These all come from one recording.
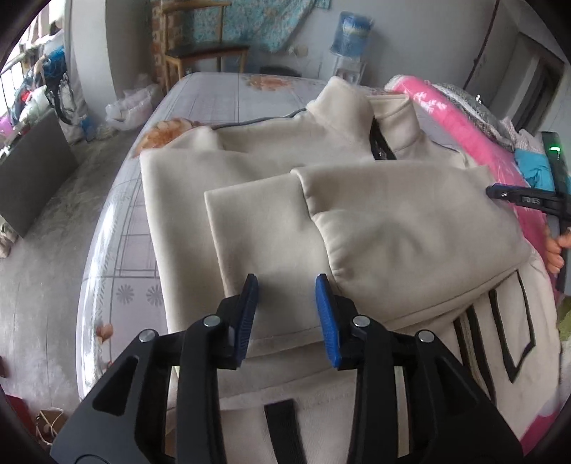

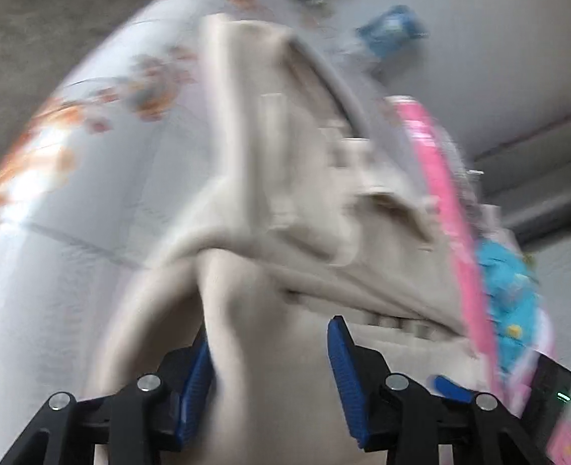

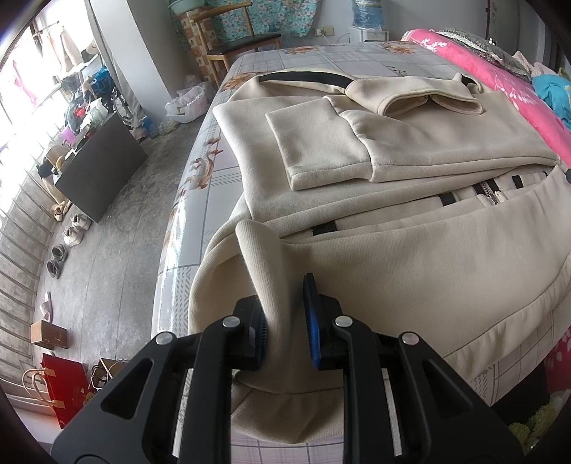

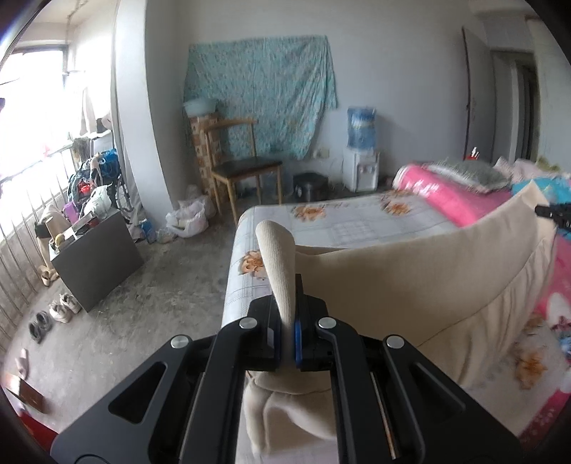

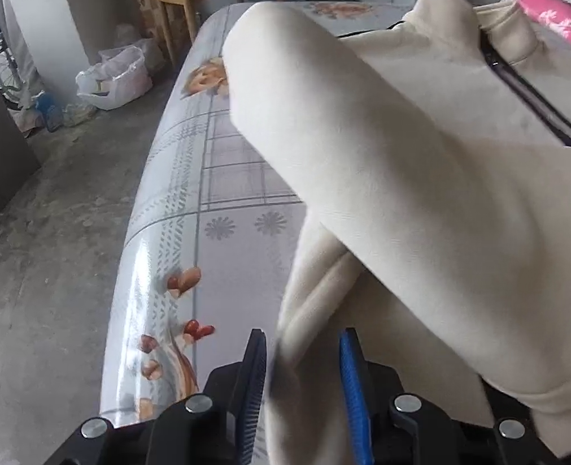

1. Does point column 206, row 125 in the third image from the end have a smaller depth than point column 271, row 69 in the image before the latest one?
Yes.
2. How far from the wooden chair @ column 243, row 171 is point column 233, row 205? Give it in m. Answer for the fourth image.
0.214 m.
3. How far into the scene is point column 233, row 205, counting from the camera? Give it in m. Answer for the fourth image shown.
1.320 m.
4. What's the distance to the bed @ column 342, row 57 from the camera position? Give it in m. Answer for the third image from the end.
0.360 m.
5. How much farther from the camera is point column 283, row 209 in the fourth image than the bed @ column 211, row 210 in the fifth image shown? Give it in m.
0.489 m.
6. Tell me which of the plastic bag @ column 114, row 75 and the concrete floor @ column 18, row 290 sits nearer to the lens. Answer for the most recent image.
The concrete floor.
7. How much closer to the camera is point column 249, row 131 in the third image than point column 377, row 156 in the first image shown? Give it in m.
0.038 m.
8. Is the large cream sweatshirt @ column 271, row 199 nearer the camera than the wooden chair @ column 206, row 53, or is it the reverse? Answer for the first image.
The large cream sweatshirt.
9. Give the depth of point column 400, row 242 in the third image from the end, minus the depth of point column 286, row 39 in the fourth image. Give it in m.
-1.235 m.
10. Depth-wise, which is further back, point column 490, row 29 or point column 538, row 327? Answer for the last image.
Point column 490, row 29.
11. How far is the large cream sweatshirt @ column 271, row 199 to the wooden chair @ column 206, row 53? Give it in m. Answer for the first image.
1.093 m.
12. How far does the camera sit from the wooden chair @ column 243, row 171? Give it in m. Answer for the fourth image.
1.285 m.
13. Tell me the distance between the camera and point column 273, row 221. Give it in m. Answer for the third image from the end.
0.141 m.
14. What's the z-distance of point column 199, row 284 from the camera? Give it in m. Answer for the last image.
0.150 m.
